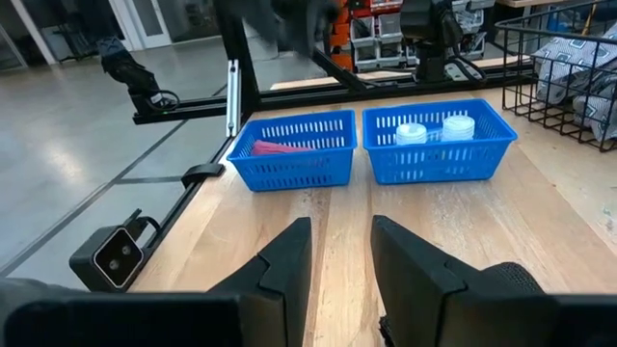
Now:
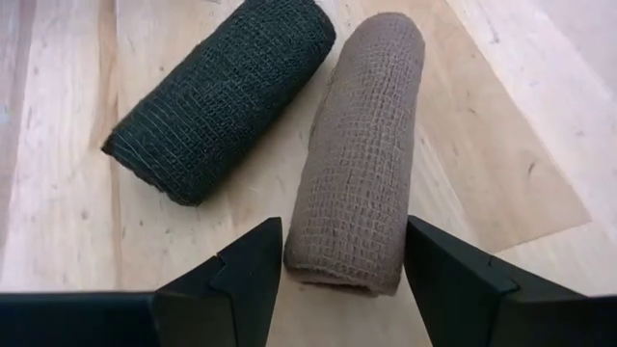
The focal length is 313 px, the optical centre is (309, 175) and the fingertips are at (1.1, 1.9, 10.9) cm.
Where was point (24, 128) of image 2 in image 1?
[321, 303]
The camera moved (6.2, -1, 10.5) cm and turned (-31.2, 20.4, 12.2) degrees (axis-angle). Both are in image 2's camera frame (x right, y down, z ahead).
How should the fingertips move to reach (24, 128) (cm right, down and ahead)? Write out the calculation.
Same point in image 1: (321, 303)
Lens distortion: small
Corrected for the turn = (321, 303) rotated by (31.2, -20.4, -12.2) degrees = (215, 134)
Parallax in x = 215 - 24 = 191 px
Pixels from centre = 215 - 309 = -94 px
Depth = (focal length * move right - pixels from centre * move ahead) / parallax = (313 * 6.2 - (-94) * 10.5) / 191 = (1940.6 - (-987)) / 191 = 2927.6 / 191 = 15.3 cm
Right of the camera ≈ -14.1 cm
Down from the camera ≈ -2.3 cm
From the fingertips = (right, down, depth) - fingertips = (-14.1, -2.3, 15.3) - (1.1, 1.9, 10.9) = (-15.2, -4.2, 4.4) cm
Between the fingers? no
